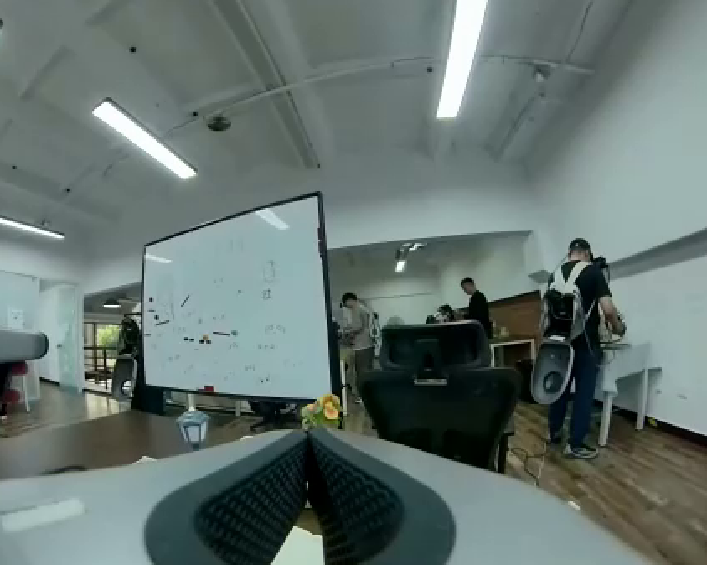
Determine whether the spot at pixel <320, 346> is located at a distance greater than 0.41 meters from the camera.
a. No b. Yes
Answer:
b
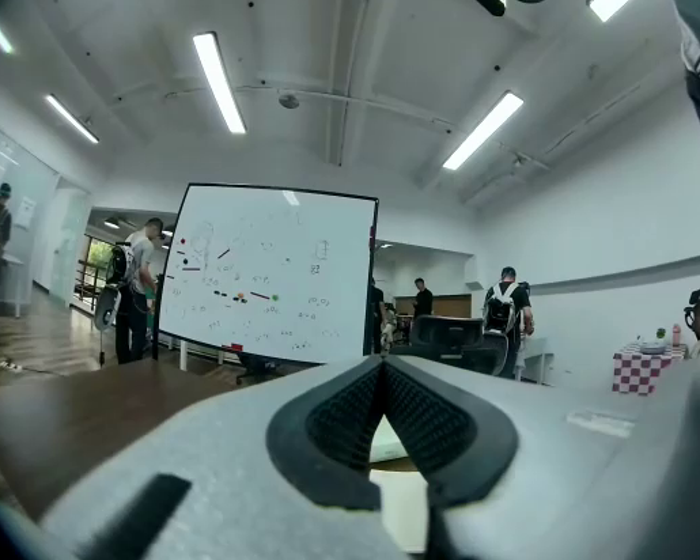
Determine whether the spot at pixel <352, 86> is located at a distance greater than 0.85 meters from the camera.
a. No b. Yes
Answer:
b
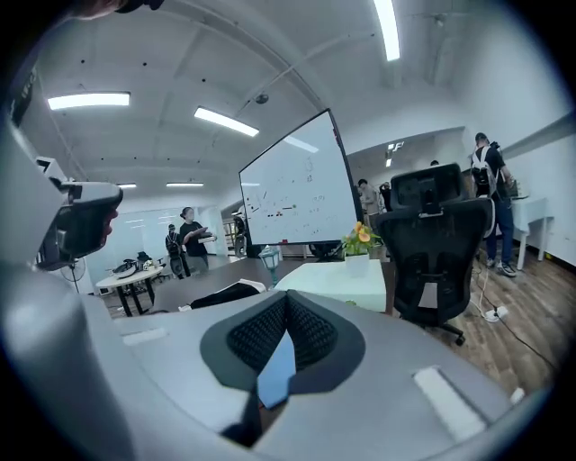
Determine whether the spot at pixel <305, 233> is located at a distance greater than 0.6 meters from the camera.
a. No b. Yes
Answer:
b
